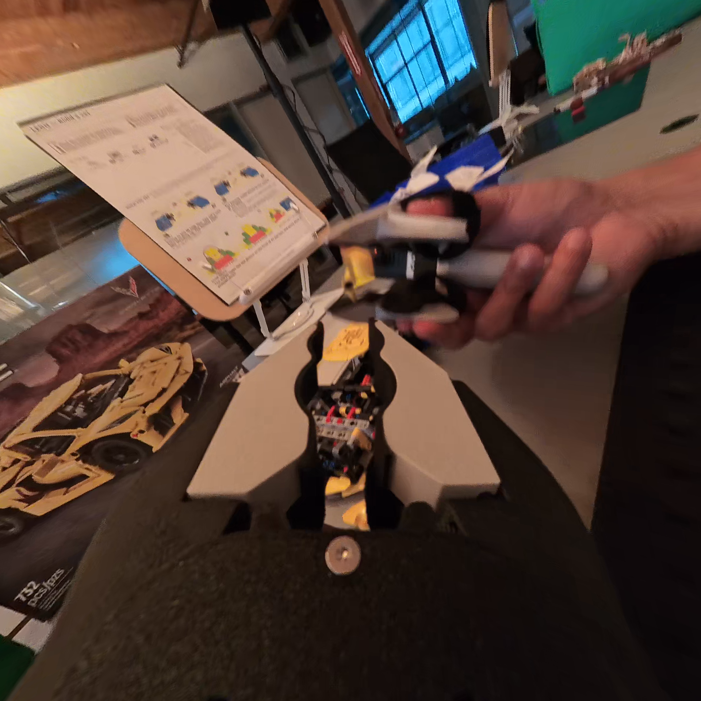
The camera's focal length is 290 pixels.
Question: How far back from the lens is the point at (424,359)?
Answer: Approx. 4.1 in

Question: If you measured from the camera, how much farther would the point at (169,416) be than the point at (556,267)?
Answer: Approx. 11.5 in

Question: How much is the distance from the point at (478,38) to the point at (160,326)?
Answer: Approx. 272.6 in

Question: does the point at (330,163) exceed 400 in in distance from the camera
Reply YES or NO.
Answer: NO

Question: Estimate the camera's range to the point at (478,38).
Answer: Approx. 185.1 in

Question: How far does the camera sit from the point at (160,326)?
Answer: Approx. 18.3 in

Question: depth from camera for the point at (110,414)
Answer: Approx. 15.8 in

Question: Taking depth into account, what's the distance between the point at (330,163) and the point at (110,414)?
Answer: Approx. 217.1 in

